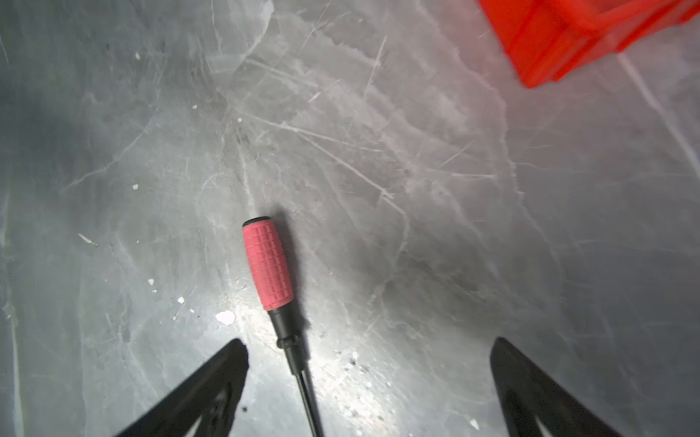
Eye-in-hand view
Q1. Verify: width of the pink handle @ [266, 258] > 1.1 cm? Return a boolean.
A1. true

